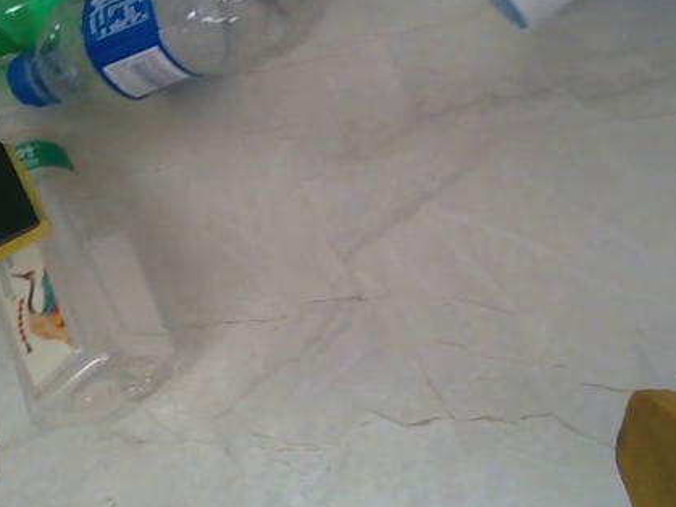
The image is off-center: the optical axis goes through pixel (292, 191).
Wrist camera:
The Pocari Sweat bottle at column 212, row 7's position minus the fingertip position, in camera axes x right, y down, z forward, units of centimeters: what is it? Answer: -3.5, -11.3, 17.5
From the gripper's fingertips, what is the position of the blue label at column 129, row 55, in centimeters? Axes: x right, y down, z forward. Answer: -7.4, -9.5, 19.0
